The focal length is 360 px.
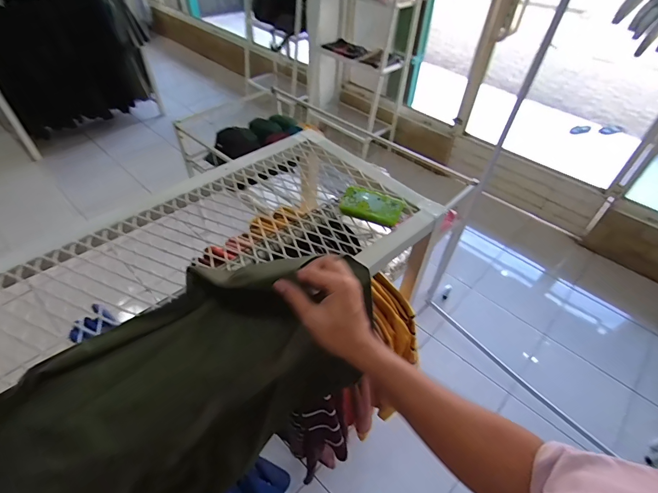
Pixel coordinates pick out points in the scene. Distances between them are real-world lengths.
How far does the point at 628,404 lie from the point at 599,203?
3.582ft

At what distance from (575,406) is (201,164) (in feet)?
7.11

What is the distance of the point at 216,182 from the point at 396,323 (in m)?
0.49

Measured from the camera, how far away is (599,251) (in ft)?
7.25

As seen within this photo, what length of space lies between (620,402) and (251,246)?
6.328ft

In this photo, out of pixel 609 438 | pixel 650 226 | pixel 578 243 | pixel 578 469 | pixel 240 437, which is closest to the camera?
pixel 578 469

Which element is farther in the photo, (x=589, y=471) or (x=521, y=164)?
(x=521, y=164)

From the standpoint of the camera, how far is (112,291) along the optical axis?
54.5 centimetres

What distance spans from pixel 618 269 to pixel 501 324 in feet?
3.01

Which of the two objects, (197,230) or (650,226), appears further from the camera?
(650,226)

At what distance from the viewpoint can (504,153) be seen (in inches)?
90.16

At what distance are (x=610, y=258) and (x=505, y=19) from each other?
1494mm

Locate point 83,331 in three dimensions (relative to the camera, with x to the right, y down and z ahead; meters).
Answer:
(-0.336, 0.116, 0.498)

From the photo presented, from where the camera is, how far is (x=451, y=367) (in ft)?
5.69

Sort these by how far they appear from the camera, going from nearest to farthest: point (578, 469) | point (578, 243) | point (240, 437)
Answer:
point (578, 469), point (240, 437), point (578, 243)

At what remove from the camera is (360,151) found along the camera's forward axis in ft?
8.59

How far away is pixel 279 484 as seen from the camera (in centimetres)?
74.0

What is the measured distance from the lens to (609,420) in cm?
167.8

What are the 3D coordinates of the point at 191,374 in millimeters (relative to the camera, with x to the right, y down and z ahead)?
(-169, 157, 446)

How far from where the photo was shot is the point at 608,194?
2043mm

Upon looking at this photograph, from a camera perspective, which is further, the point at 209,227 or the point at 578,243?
the point at 578,243

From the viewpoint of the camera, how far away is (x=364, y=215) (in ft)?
2.11

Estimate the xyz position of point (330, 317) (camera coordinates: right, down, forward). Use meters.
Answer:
(0.001, 0.083, 0.423)
